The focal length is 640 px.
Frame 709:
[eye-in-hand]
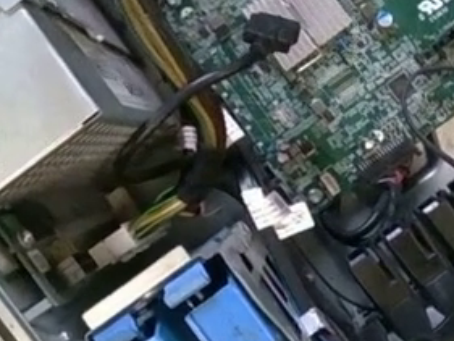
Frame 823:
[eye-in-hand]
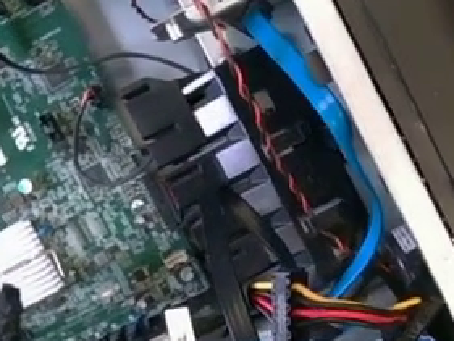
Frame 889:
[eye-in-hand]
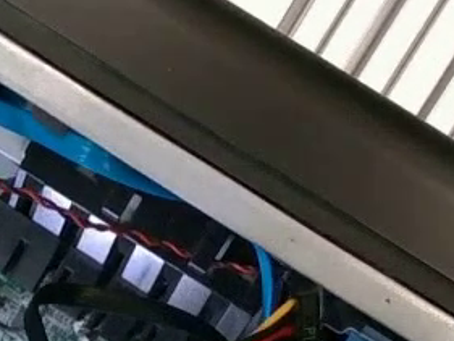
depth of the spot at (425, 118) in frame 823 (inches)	8
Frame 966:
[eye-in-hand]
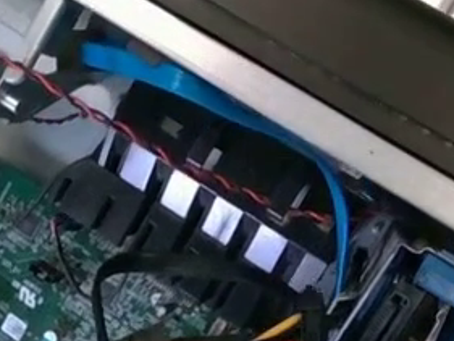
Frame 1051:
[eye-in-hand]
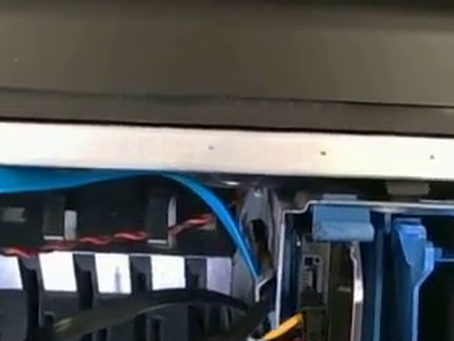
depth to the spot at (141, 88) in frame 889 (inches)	6
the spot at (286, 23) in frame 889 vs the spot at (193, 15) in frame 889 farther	spot at (286, 23) in frame 889
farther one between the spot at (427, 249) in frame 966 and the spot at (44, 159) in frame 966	spot at (44, 159) in frame 966
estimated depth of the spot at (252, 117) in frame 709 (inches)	14
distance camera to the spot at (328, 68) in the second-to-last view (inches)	7
